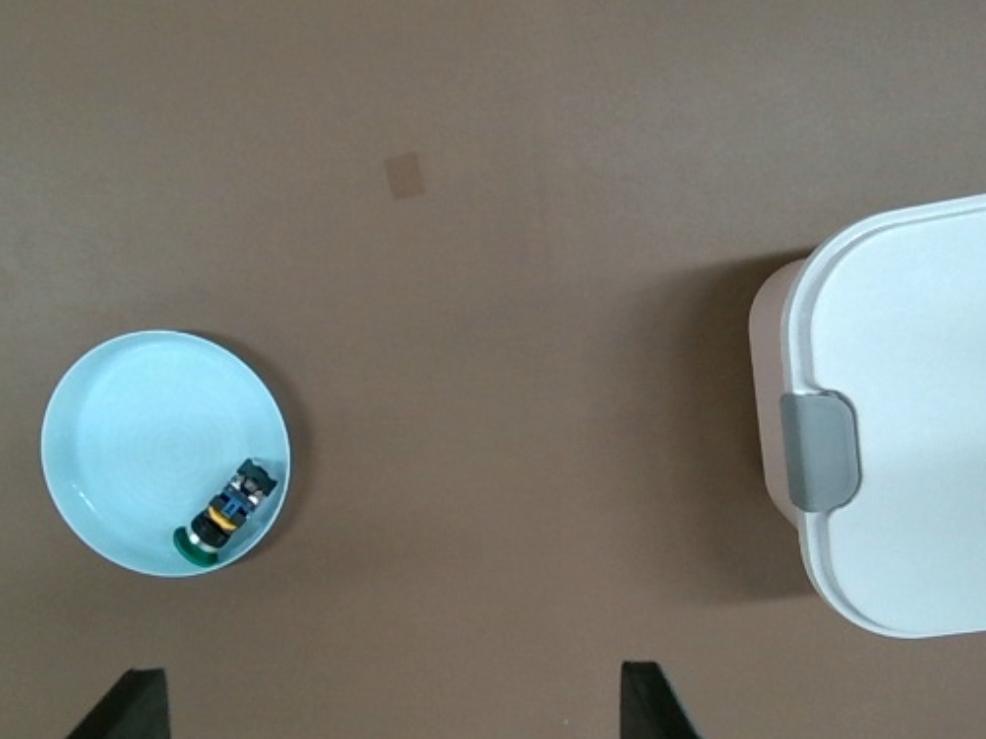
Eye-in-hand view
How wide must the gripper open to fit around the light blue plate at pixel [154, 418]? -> Looks like 7.3in.
